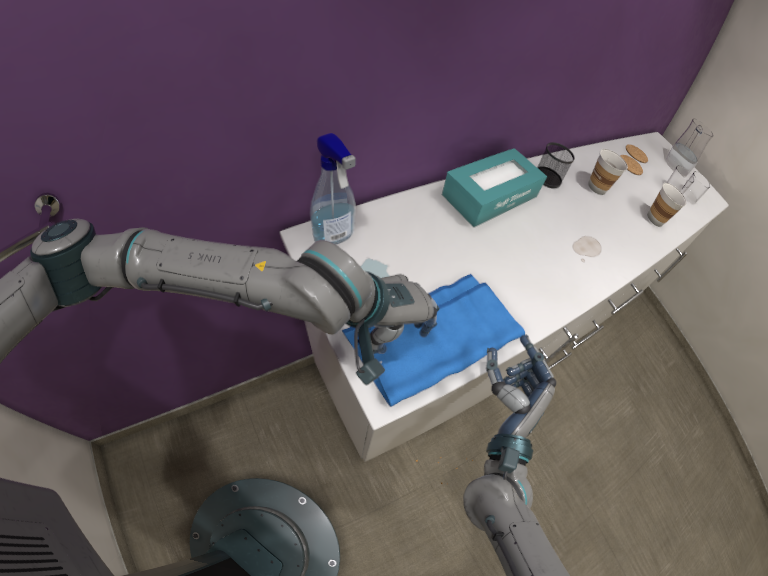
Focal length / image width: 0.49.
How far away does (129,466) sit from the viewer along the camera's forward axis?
113.1cm

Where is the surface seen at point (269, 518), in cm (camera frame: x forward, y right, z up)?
(100.4, -36.5, -73.4)

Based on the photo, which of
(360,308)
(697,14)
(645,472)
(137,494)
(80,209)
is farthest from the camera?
(645,472)

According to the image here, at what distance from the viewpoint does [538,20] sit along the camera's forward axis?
59.1 centimetres

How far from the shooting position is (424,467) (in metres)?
1.26

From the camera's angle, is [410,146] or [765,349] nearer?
[410,146]

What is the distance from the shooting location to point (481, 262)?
763 millimetres

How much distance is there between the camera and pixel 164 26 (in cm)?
34.4

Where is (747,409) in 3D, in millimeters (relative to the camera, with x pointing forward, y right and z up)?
(1212, 1869, -625)

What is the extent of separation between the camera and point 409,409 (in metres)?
0.59

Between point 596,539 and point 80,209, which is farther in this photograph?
point 596,539

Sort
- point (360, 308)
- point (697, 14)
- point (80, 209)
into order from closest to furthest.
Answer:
point (360, 308)
point (80, 209)
point (697, 14)

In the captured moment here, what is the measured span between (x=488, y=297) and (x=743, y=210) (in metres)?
1.43

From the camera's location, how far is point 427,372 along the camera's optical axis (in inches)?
24.22

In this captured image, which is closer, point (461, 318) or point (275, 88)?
point (275, 88)

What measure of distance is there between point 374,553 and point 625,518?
1053mm

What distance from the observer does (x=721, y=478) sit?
1199mm

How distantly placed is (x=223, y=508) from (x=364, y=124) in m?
1.27

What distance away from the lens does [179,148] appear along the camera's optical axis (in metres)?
0.51

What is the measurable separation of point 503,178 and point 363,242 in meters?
0.36

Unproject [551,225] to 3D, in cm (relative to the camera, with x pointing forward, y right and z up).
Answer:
(84.2, 40.6, 15.2)

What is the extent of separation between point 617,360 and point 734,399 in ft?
2.58

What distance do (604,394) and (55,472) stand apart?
85.72 inches
